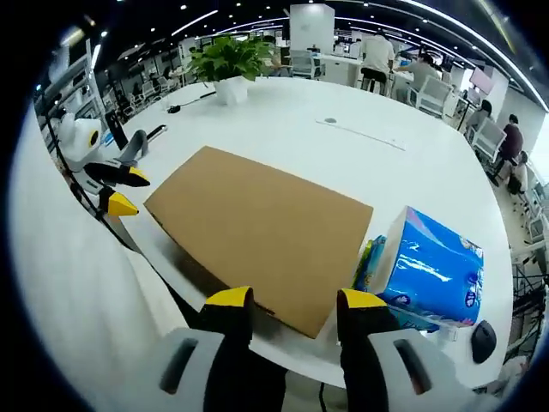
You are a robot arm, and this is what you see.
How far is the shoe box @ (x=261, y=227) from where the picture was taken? 19 centimetres
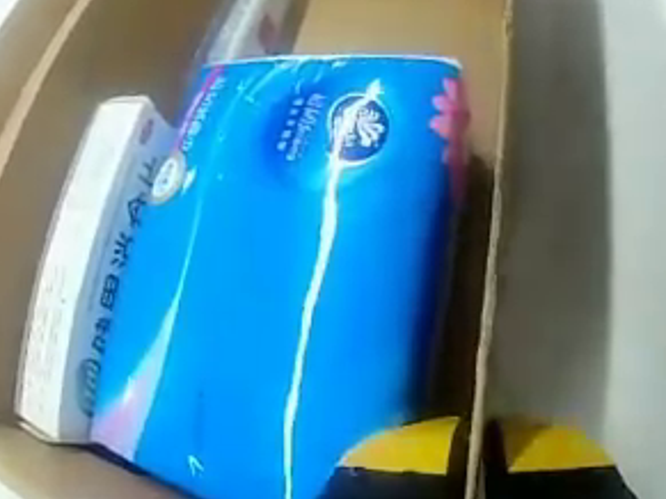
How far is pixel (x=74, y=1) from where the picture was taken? 27 centimetres
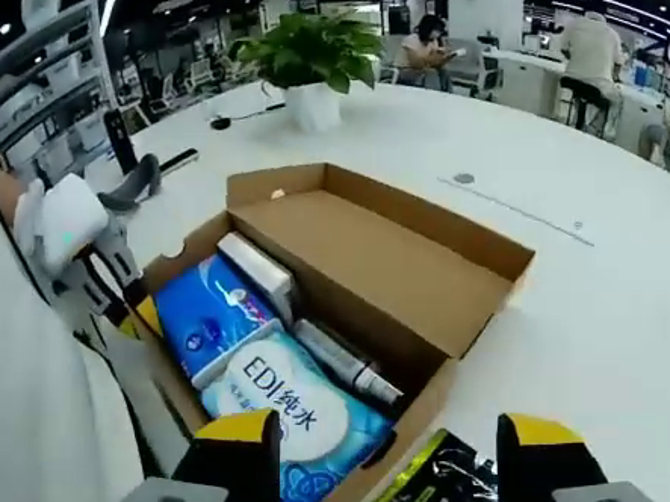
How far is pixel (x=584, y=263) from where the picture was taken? 33 centimetres
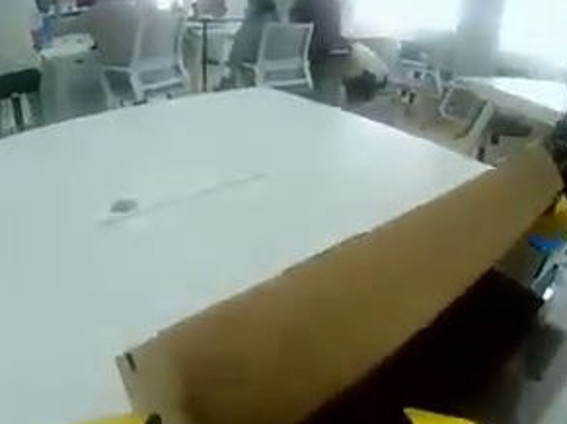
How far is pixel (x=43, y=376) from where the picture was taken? 30 centimetres
